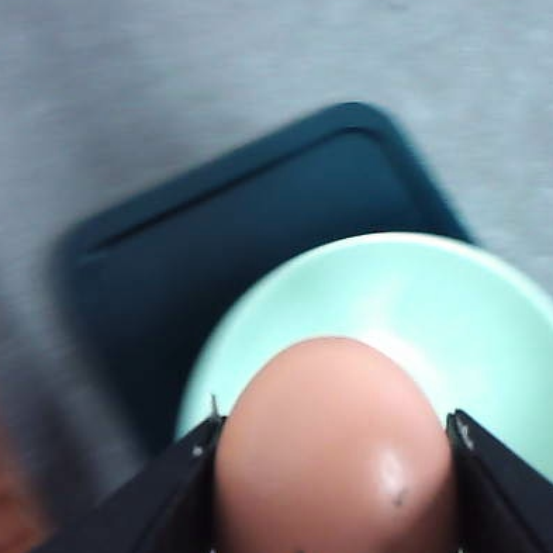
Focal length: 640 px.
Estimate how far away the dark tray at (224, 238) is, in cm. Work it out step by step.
True size ≈ 16.6 cm
Opposite edges: (92, 356), (408, 145)
Size in the image = √((408 - 92)² + (356 - 145)²) = 380 px
Depth = focal length · true size / size in the image = 640 · 16.6 / 380 = 28.0 cm
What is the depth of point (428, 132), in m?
0.31
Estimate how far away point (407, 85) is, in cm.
31.8
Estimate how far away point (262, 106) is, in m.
0.30
